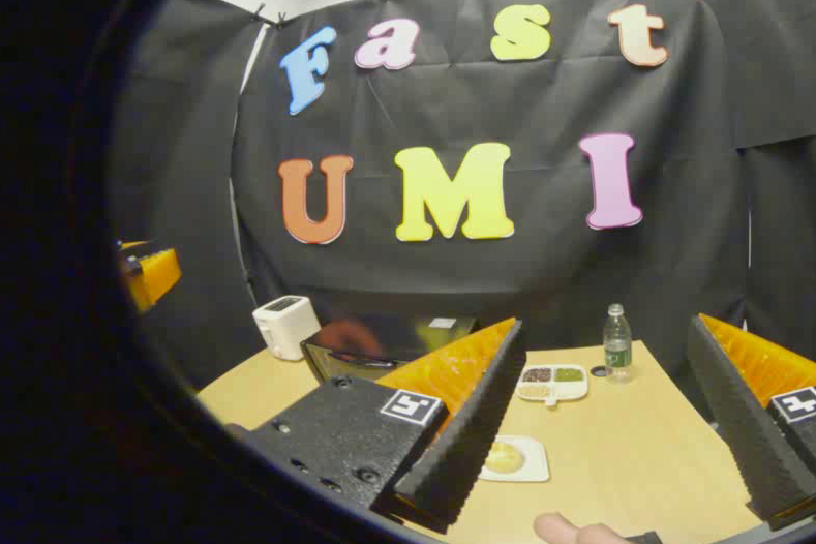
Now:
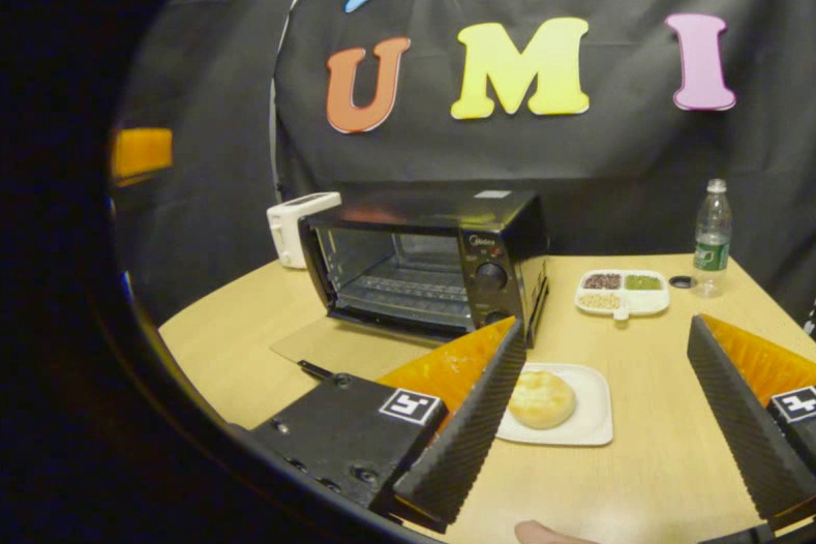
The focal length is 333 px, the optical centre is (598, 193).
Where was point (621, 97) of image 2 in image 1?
[541, 221]
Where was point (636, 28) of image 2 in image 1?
[553, 150]
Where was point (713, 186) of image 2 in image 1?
[612, 310]
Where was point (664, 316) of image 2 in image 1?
[585, 400]
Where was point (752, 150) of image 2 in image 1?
[661, 253]
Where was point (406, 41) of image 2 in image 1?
[349, 160]
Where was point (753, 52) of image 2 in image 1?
[660, 162]
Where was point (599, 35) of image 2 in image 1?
[520, 160]
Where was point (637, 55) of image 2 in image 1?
[554, 179]
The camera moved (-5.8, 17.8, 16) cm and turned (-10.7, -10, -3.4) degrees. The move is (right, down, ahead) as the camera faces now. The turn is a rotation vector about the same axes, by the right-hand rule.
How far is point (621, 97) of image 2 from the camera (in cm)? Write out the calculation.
Same point in image 1: (541, 221)
Lens distortion: too large to triangulate
Depth by eye: about 82.0 cm
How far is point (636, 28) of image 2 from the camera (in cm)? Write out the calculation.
Same point in image 1: (553, 150)
Lens distortion: too large to triangulate
Depth by eye: about 80.3 cm
